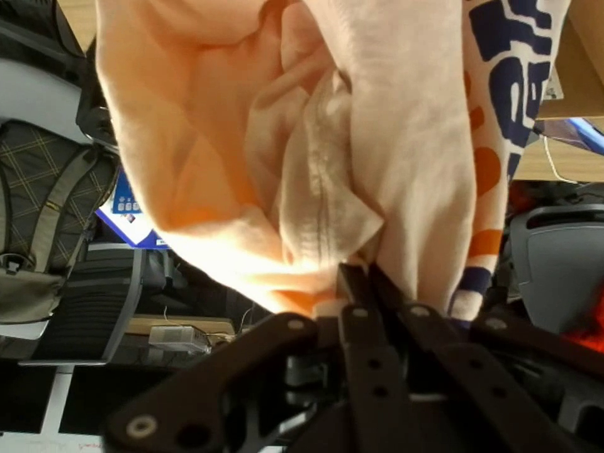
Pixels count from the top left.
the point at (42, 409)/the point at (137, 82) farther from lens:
the point at (42, 409)
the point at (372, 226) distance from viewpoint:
0.14 m
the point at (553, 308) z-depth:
2.05 m
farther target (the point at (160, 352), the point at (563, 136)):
the point at (160, 352)
